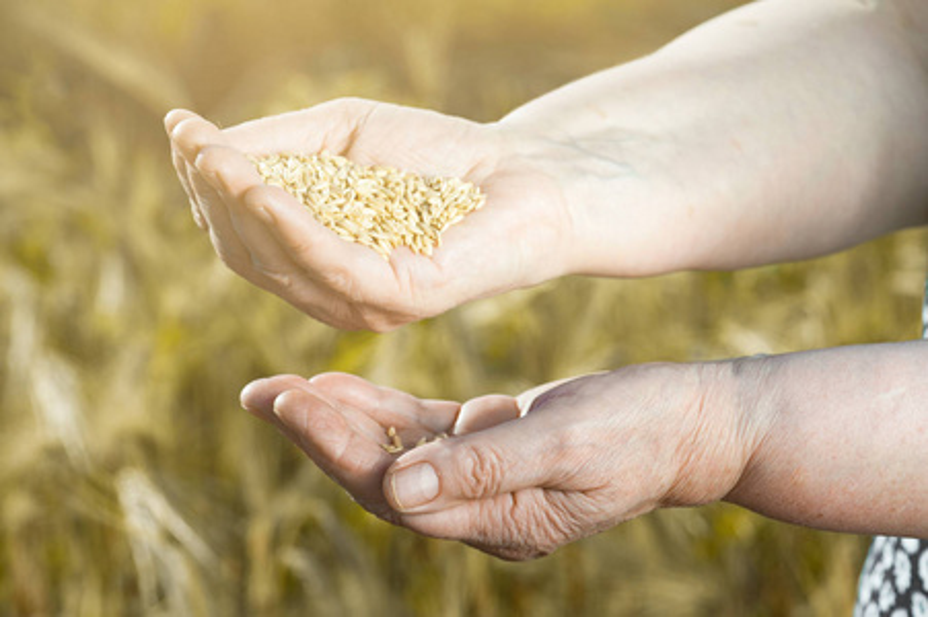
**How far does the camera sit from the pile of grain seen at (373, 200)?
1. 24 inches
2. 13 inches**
1

